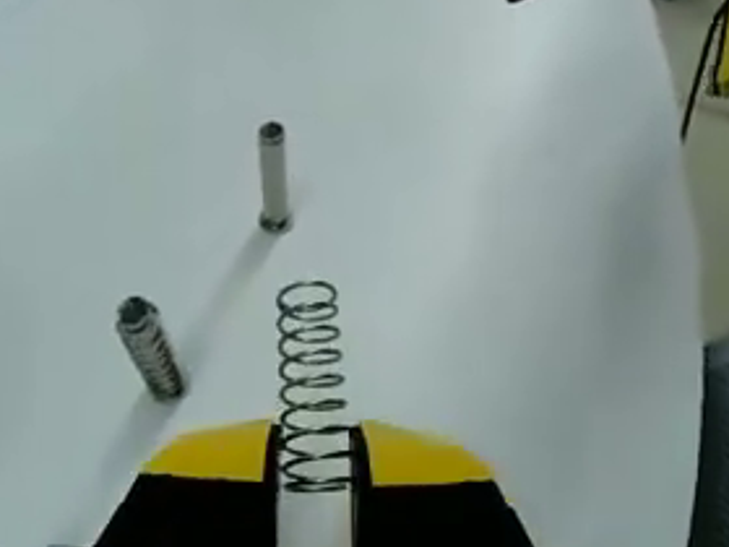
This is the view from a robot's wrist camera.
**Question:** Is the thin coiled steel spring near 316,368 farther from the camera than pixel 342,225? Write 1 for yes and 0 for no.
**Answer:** 0

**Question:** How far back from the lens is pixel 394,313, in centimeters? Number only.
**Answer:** 24.3

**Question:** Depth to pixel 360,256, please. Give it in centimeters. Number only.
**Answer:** 26.0

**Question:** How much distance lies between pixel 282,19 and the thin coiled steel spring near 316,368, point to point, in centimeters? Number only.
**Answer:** 28.9

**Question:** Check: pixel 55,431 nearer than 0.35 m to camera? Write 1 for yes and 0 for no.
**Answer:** 1

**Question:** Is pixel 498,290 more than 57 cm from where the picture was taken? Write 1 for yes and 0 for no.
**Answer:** 0

